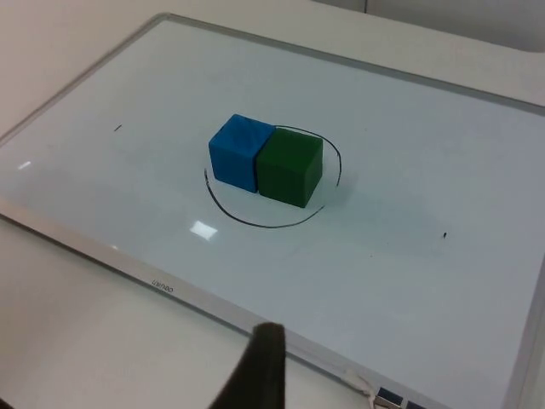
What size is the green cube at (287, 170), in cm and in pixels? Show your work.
Actual size ≈ 6.7 cm
Endpoints: (279, 201), (298, 133)
Apparent size = √((298 - 279)² + (201 - 133)²) = 71 px
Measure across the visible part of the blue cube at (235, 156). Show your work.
Actual size ≈ 6.7 cm
Endpoints: (227, 183), (247, 117)
Apparent size = √((247 - 227)² + (183 - 117)²) = 69 px
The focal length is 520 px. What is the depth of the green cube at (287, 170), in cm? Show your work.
Distance from the camera = focal length × actual size / apparent size = 520 × 6.7 / 71 = 49.1 cm
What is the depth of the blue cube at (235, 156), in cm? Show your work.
Distance from the camera = focal length × actual size / apparent size = 520 × 6.7 / 69 = 50.5 cm
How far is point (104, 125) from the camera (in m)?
0.604
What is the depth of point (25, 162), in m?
0.573
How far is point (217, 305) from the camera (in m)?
0.435
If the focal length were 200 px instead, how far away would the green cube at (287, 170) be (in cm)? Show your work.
Distance from the camera = focal length × actual size / apparent size = 200 × 6.7 / 71 = 18.9 cm
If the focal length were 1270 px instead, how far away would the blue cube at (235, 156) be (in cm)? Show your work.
Distance from the camera = focal length × actual size / apparent size = 1270 × 6.7 / 69 = 123.3 cm
